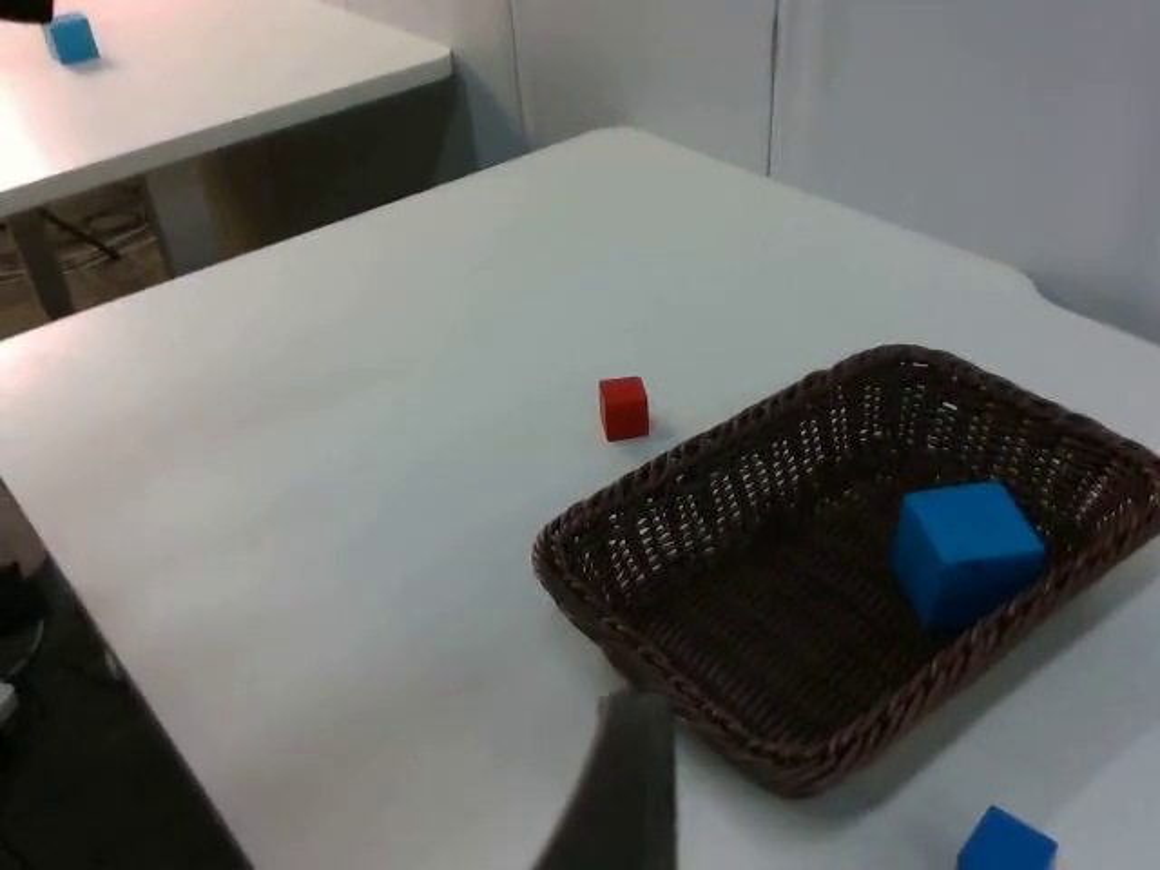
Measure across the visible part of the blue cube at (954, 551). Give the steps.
True size: about 6.9 cm
Endpoints: (900, 581), (1023, 515)
Apparent size = sqrt((1023 - 900)^2 + (581 - 515)^2) = 140 px
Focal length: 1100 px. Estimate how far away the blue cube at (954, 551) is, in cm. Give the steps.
Distance = focal length * true size / apparent size = 1100 * 6.9 / 140 = 54.2 cm
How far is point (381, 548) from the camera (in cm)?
64.9
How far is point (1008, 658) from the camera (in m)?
0.557
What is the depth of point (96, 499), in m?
0.700
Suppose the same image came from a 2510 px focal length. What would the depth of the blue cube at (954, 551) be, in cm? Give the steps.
Distance = focal length * true size / apparent size = 2510 * 6.9 / 140 = 123.7 cm
